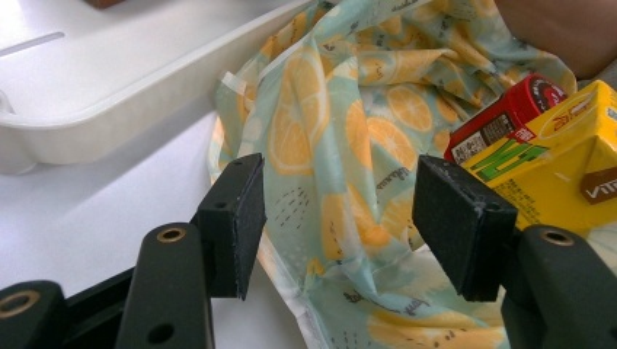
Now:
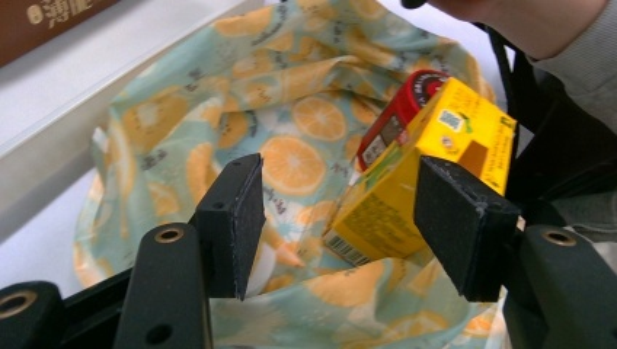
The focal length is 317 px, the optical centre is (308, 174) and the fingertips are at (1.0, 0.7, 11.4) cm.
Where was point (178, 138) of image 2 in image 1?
[333, 90]
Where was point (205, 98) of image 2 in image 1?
[347, 58]
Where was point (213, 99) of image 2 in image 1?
[353, 61]
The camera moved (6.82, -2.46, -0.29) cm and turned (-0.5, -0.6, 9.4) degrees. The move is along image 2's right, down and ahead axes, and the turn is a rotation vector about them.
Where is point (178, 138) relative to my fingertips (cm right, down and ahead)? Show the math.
In image 1: (333, 90)
Lens distortion: small
Without the rotation = (333, 90) rotated by (0.5, 0.6, -9.4) degrees = (322, 84)
Shift in x = 322 − 178 = 144 px
Pixels from centre = 322 − 308 = 14 px
Depth = (focal length × move right − pixels from centre × move ahead) ÷ shift = (317 × 6.82 − 14 × (-0.29)) ÷ 144 = (2161.94 − (-4.06)) ÷ 144 = 2166 ÷ 144 = 15.0 cm
Right of the camera = (x − centre x) × depth ÷ focal length = (178 − 308) × 15.0 ÷ 317 = -6.2 cm
Down from the camera = (y − centre y) × depth ÷ focal length = (138 − 174) × 15.0 ÷ 317 = -1.7 cm
Offset = (right, down, depth) − fingertips = (-6.2, -1.7, 15.0) − (1.0, 0.7, 11.4) = (-7.2, -2.4, 3.6) cm
Would the fingertips close on that exact spot? no
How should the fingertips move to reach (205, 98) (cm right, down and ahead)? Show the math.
In image 1: (347, 58)
Lens distortion: small
Without the rotation = (347, 58) rotated by (0.5, 0.6, -9.4) degrees = (331, 50)
Shift in x = 331 − 205 = 126 px
Pixels from centre = 331 − 308 = 23 px
Depth = (focal length × move right − pixels from centre × move ahead) ÷ shift = (317 × 6.82 − 23 × (-0.29)) ÷ 126 = (2161.94 − (-6.67)) ÷ 126 = 2168.61 ÷ 126 = 17.2 cm
Right of the camera = (x − centre x) × depth ÷ focal length = (205 − 308) × 17.2 ÷ 317 = -5.6 cm
Down from the camera = (y − centre y) × depth ÷ focal length = (98 − 174) × 17.2 ÷ 317 = -4.1 cm
Offset = (right, down, depth) − fingertips = (-5.6, -4.1, 17.2) − (1.0, 0.7, 11.4) = (-6.6, -4.8, 5.8) cm
Would the fingertips close on that exact spot? no
